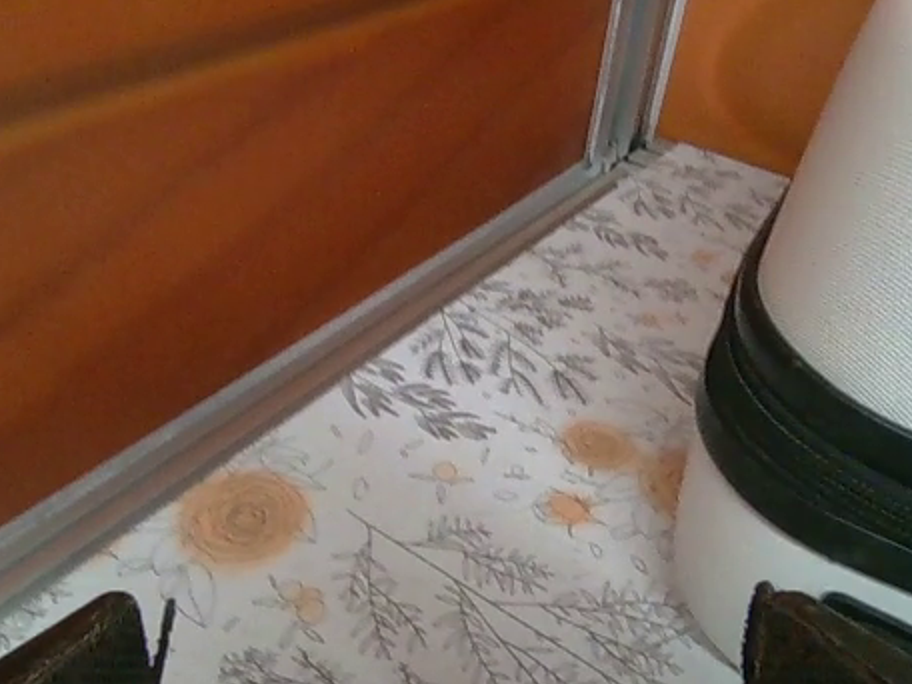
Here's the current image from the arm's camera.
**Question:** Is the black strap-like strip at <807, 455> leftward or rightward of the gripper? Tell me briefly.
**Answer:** Going by the photo, right.

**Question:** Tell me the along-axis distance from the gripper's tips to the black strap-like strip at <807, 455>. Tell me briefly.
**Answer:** It's 77 millimetres.

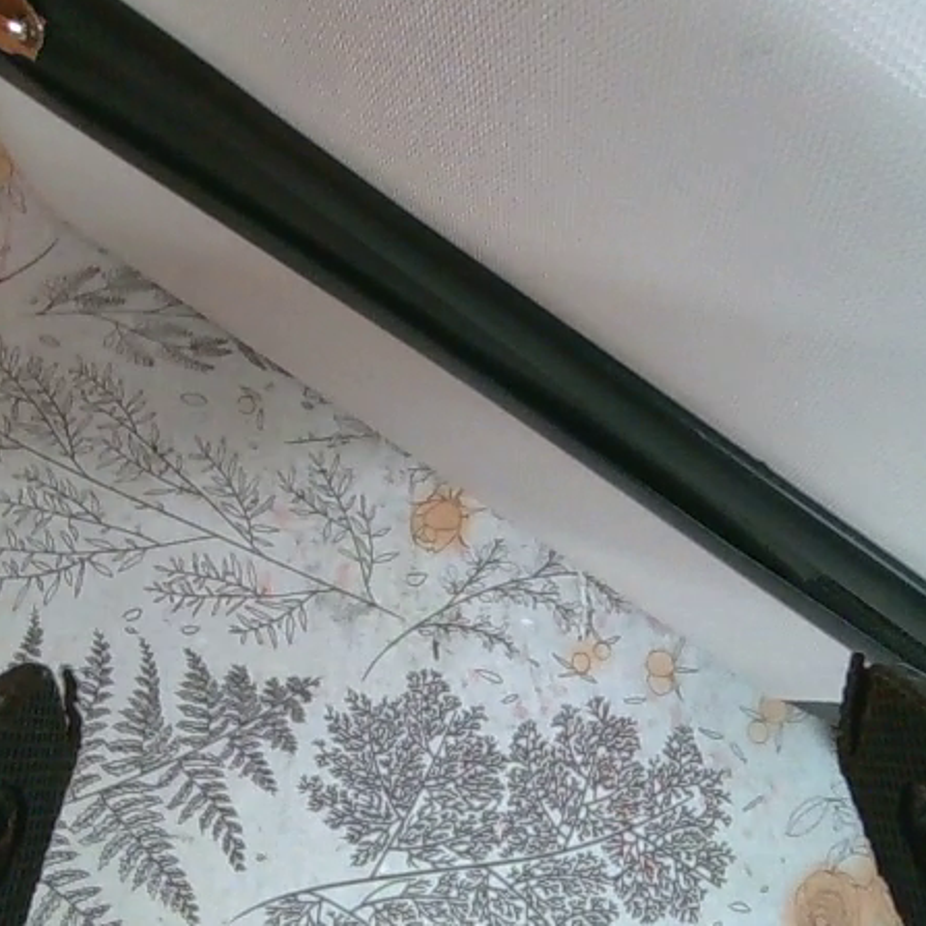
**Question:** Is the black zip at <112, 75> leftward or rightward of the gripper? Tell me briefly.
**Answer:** Going by the photo, left.

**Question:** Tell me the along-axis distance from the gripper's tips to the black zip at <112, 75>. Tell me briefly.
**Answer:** It's 96 millimetres.

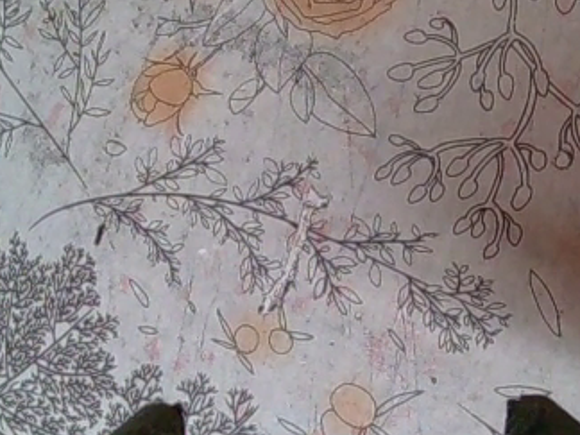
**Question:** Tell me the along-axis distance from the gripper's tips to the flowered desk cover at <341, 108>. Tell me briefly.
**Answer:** It's 82 millimetres.

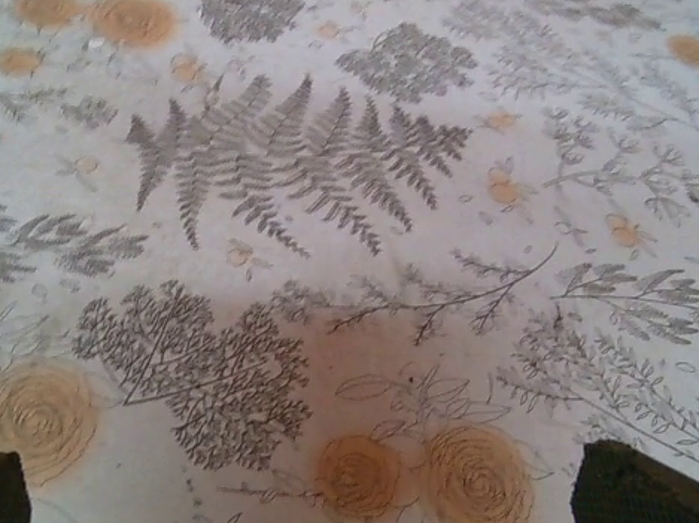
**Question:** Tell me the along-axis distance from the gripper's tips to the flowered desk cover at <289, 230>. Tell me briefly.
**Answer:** It's 145 millimetres.

